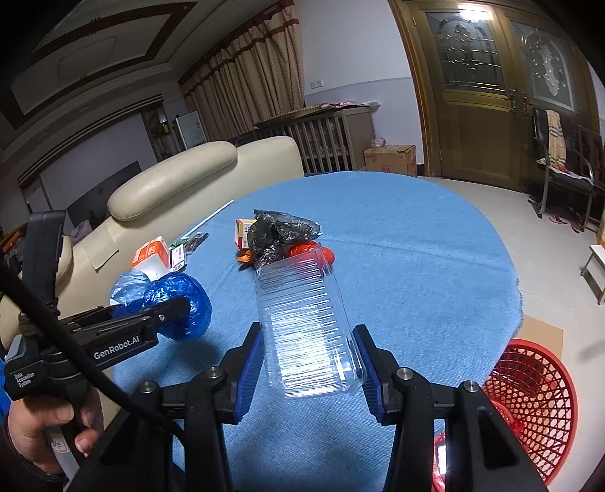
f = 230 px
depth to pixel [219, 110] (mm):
3244
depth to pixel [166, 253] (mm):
543
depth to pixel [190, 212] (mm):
752
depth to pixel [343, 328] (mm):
111
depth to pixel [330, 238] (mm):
444
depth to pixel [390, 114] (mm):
2050
